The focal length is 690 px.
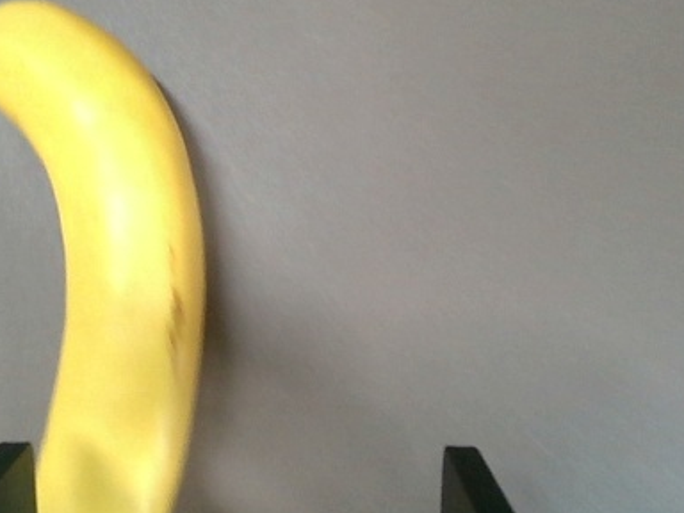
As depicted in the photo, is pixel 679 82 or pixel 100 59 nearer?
pixel 100 59

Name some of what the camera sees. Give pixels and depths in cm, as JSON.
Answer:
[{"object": "banana", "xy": [120, 321], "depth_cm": 16.7}]

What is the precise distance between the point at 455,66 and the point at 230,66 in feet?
0.230

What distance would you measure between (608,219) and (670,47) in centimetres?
5.8

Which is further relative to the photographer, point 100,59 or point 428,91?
point 428,91

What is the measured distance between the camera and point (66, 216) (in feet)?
0.570

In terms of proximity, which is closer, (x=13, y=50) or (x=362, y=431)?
(x=13, y=50)

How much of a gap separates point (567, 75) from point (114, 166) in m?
0.140

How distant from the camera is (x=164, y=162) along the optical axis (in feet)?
0.581

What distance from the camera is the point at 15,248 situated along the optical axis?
0.206 m

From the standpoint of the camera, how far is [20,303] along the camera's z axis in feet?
0.673

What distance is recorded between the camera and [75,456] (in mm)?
167

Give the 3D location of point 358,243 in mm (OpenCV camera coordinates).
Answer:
(5, -4, 212)

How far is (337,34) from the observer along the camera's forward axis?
214mm

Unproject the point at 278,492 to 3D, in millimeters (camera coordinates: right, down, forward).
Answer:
(-19, 70, 208)

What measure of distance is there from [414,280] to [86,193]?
99 millimetres

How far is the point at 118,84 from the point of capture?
17.7cm

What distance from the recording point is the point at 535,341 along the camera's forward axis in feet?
0.703
